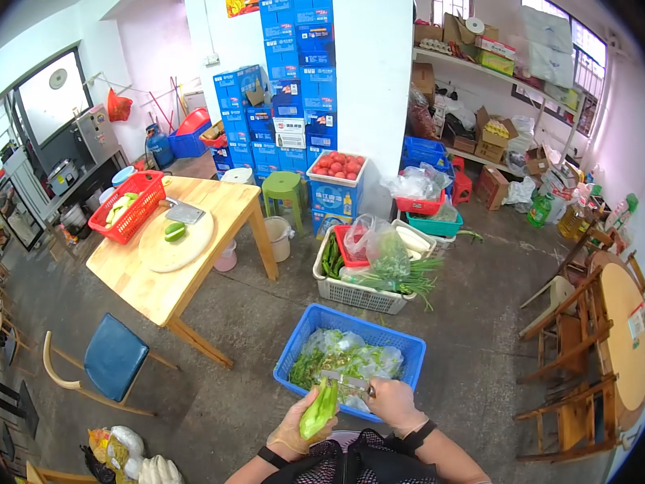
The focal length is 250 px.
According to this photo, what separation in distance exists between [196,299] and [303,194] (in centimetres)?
98.2

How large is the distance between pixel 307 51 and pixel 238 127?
0.678m

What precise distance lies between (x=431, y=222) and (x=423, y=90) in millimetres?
1296

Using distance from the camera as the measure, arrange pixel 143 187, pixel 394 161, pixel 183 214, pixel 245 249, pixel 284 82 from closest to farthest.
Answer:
pixel 183 214 < pixel 143 187 < pixel 284 82 < pixel 394 161 < pixel 245 249

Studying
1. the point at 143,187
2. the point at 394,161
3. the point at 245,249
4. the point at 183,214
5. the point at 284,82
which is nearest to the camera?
the point at 183,214

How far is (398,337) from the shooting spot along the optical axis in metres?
1.052

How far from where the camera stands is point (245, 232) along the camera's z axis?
1.688 m

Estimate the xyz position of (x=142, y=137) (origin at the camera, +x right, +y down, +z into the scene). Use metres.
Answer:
(-1.629, -0.972, 1.672)

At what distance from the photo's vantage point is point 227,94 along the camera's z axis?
1.254m

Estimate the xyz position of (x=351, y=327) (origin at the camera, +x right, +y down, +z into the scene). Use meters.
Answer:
(0.142, 0.408, 1.133)

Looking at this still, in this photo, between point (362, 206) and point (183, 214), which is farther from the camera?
point (362, 206)

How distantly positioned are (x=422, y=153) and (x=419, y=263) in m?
0.785

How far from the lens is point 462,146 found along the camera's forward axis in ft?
6.493

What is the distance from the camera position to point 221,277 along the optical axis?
1460 millimetres

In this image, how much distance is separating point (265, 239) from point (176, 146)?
1624mm

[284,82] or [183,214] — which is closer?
[183,214]

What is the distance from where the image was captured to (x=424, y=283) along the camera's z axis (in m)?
1.257

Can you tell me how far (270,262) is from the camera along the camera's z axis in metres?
1.394

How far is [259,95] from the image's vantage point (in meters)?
1.346

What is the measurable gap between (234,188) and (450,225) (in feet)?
3.989

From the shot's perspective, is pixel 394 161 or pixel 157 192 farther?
pixel 394 161

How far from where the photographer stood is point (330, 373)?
1.286ft

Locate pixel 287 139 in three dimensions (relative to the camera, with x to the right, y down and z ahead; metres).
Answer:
(-0.213, -0.646, 1.453)
